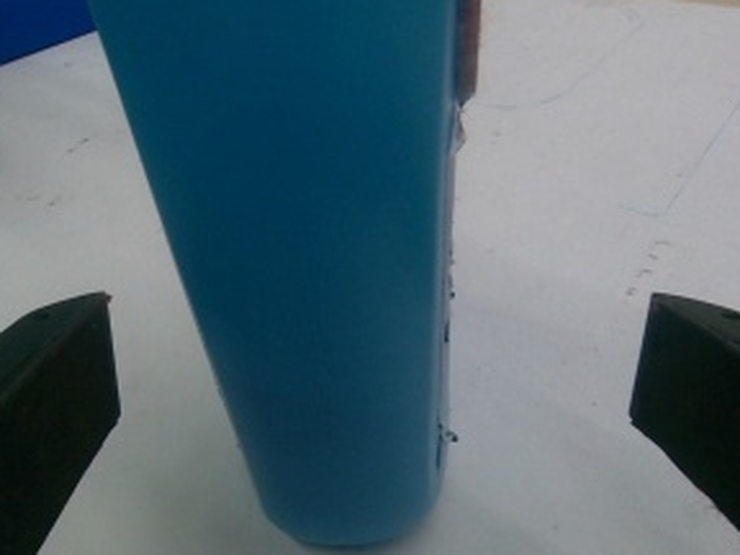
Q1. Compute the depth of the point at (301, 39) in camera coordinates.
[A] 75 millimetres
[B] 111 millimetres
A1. A

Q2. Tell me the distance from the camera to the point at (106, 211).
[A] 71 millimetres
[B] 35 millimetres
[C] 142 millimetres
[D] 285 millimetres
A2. D

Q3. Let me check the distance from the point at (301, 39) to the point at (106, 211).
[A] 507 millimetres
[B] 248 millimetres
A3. B

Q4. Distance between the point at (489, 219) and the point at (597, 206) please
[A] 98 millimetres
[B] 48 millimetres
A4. B

